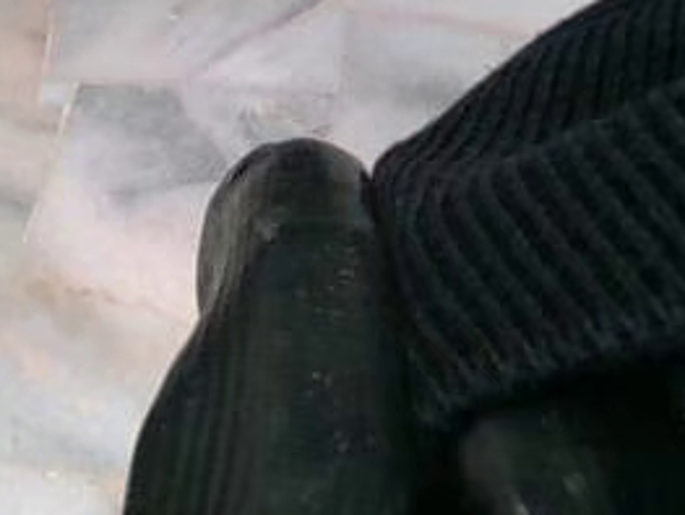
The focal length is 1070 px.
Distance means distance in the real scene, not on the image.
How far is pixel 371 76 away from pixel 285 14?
112 millimetres

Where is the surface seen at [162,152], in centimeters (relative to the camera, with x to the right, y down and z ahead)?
(-16.0, -9.4, 92.9)

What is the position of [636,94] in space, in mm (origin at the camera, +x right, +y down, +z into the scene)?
(19, -10, 66)

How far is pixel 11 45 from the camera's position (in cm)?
101.8

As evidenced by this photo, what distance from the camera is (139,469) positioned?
0.220ft

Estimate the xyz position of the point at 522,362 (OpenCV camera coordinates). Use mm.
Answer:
(10, 6, 61)

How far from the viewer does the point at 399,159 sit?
81 mm

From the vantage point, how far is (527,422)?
62 mm

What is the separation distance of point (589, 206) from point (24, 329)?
883 millimetres

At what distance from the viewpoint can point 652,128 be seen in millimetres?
61

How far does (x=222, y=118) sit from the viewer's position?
929mm

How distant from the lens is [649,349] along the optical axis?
0.060 meters

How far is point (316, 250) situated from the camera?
0.221 ft

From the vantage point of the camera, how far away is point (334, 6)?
94.6 cm
